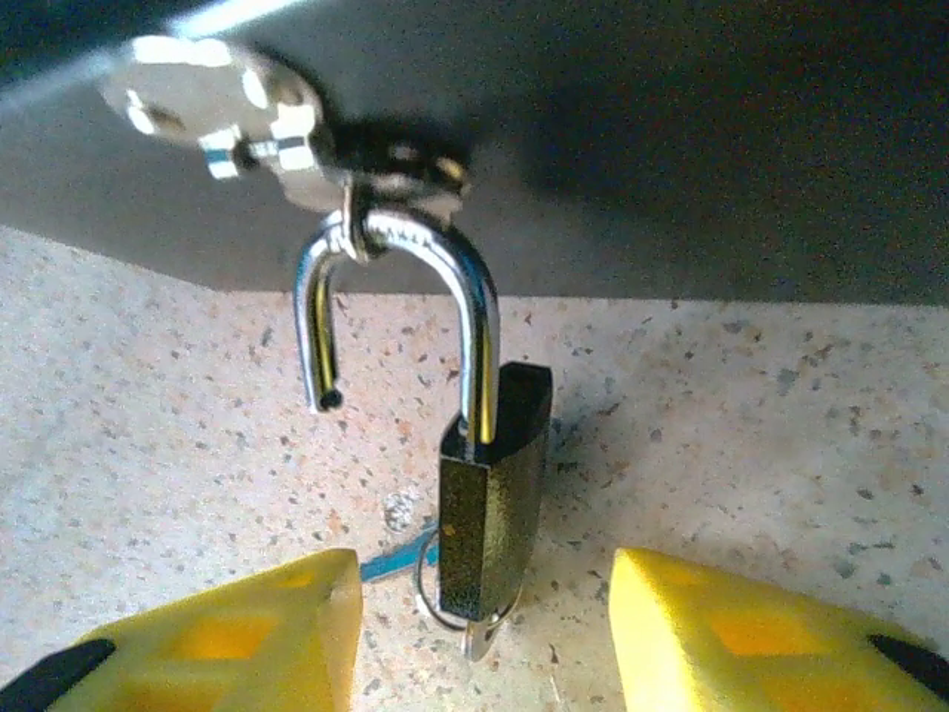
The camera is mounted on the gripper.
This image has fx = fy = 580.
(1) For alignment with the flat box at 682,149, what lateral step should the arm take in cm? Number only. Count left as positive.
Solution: -2
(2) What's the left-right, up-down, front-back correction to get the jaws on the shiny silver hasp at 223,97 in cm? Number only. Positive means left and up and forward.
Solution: [2, 7, -1]
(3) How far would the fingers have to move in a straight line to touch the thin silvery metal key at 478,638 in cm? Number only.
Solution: 2
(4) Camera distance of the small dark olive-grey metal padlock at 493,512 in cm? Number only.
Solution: 8
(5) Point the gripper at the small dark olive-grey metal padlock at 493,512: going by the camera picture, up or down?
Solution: up
